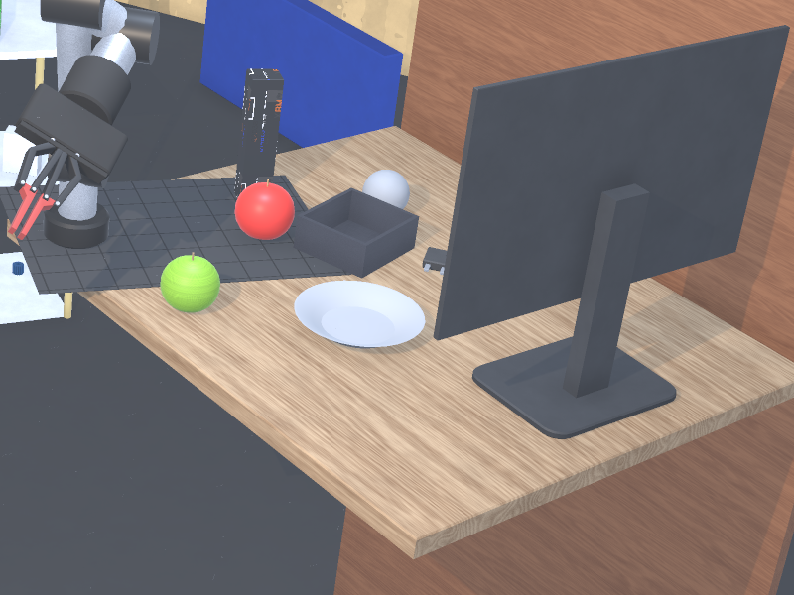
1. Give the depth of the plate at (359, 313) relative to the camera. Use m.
approx. 2.5 m
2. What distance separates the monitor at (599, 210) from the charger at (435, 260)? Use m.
approx. 0.4 m
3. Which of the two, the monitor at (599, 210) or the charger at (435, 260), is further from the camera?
the charger
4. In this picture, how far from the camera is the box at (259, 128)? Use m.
approx. 2.7 m
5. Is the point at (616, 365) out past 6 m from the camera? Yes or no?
no
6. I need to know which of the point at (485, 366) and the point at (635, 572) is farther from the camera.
the point at (635, 572)
